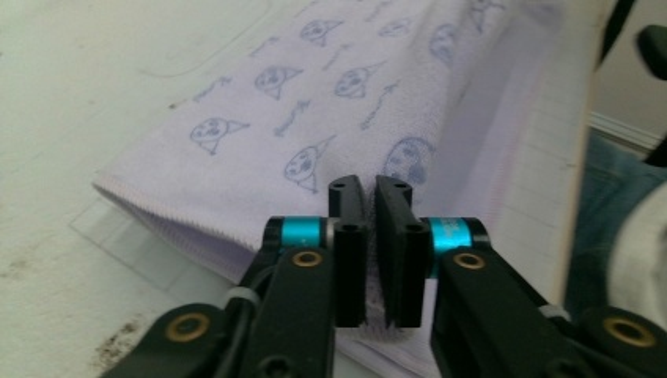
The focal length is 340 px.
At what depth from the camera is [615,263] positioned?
0.855ft

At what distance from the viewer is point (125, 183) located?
167 millimetres

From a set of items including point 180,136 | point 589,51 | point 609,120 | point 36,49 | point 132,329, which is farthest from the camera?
point 609,120

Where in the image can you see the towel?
[315, 118]

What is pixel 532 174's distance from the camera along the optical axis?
223mm

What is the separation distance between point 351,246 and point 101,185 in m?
0.145

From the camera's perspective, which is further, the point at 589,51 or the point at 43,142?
the point at 589,51

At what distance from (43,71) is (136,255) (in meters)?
0.184

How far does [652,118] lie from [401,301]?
1434 mm

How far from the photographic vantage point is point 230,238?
13.9 cm

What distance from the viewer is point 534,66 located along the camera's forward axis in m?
0.293

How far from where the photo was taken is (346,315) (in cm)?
8.4

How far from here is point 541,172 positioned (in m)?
0.225

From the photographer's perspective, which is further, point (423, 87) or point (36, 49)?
point (36, 49)

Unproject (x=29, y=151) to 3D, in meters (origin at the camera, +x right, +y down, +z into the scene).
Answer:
(-0.189, -0.022, 0.211)

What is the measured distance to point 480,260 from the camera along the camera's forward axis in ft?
0.233

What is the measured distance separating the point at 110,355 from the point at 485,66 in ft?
1.051

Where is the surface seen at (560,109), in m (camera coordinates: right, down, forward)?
(0.179, -0.062, 0.265)
